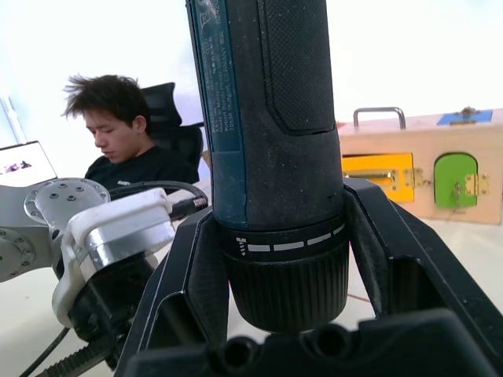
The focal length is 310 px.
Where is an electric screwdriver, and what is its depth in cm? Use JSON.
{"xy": [262, 50], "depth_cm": 6.7}
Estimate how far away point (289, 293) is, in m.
0.083
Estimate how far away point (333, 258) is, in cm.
8.3
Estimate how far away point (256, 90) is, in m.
0.069
